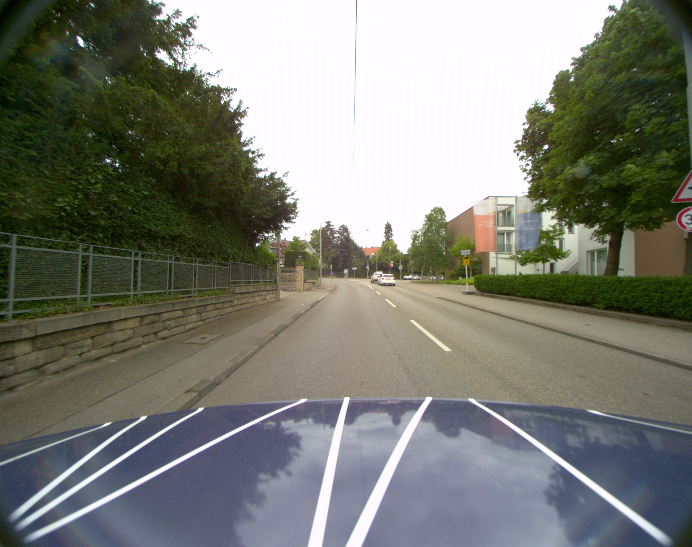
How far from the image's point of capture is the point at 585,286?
9119mm

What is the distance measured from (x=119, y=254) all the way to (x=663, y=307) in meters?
13.5

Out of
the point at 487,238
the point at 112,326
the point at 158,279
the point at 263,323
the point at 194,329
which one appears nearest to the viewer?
the point at 112,326

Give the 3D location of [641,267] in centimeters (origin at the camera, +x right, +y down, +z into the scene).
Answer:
(1878, -57, 1554)

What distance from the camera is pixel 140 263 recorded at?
494 centimetres

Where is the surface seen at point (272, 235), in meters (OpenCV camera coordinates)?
(-3.05, -1.63, 9.85)

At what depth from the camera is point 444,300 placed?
569 inches

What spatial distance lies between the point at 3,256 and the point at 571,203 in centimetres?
1591

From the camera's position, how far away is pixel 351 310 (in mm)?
10750

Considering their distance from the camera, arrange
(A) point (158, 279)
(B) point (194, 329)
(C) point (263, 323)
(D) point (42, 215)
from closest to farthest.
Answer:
(D) point (42, 215)
(A) point (158, 279)
(B) point (194, 329)
(C) point (263, 323)

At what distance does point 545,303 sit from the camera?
11204 mm

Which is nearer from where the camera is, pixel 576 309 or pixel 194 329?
pixel 194 329

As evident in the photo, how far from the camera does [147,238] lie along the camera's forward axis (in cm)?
480

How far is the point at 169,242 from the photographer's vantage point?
5399 mm

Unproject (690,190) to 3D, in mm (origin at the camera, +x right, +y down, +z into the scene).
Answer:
(7939, -1978, 5625)

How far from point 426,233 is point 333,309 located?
28932 mm

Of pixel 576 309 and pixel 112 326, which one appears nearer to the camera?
pixel 112 326

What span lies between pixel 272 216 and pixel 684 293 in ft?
39.7

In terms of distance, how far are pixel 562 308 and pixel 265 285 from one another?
12688mm

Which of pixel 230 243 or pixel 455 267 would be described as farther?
pixel 455 267

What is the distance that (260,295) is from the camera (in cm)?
1044

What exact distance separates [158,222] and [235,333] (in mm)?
3144

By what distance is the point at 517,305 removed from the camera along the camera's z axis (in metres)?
11.7
